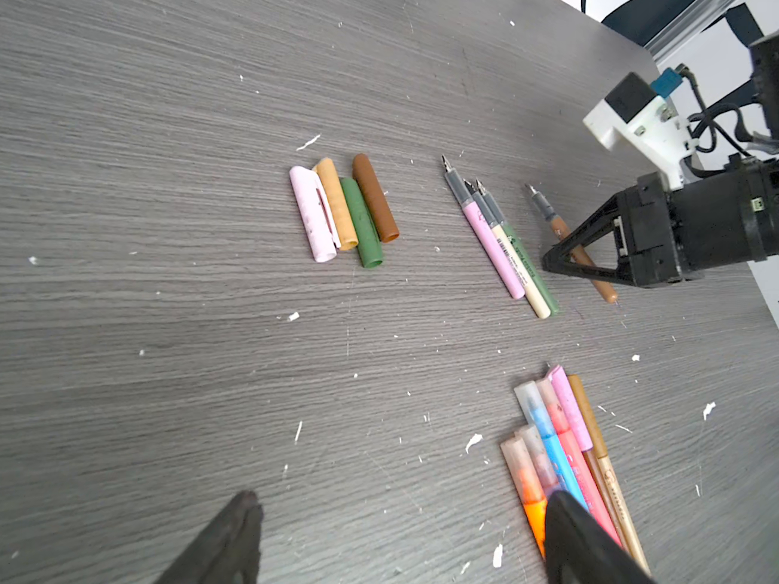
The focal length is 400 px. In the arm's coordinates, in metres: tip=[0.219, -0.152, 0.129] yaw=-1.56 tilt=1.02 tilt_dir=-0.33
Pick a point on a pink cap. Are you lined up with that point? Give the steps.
Pink cap: pixel (558, 376)
Going straight down, the gripper lands at: (271, 512)
Gap right in the picture ≈ 0.196 m
Gap up in the picture ≈ 0.081 m
Picture right, in the arm's axes = (cos(yaw), sin(yaw)) = (cos(-1.56), sin(-1.56)) = (0.011, -1.000)
Picture up, in the arm's axes = (-sin(yaw), cos(yaw)) = (1.000, 0.011)
Move = gap right * picture right + gap up * picture up = 0.196 * (0.011, -1.000) + 0.081 * (1.000, 0.011) = (0.083, -0.195) m
New position = tip + move = (0.219, -0.152) + (0.083, -0.195) = (0.302, -0.347) m
Length of the move = sqrt(0.083^2 + (-0.195)^2) = 0.212 m
Lined up (within 0.02 m)? 0.212 >= 0.02, so no
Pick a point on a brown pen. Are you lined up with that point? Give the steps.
Brown pen: pixel (553, 220)
Going straight down, the gripper lands at: (271, 512)
Gap right in the picture ≈ 0.223 m
Gap up in the picture ≈ 0.221 m
Picture right, in the arm's axes = (cos(yaw), sin(yaw)) = (cos(-1.56), sin(-1.56)) = (0.011, -1.000)
Picture up, in the arm's axes = (-sin(yaw), cos(yaw)) = (1.000, 0.011)
Move = gap right * picture right + gap up * picture up = 0.223 * (0.011, -1.000) + 0.221 * (1.000, 0.011) = (0.223, -0.221) m
New position = tip + move = (0.219, -0.152) + (0.223, -0.221) = (0.442, -0.373) m
Length of the move = sqrt(0.223^2 + (-0.221)^2) = 0.314 m
Lined up (within 0.02 m)? 0.314 >= 0.02, so no
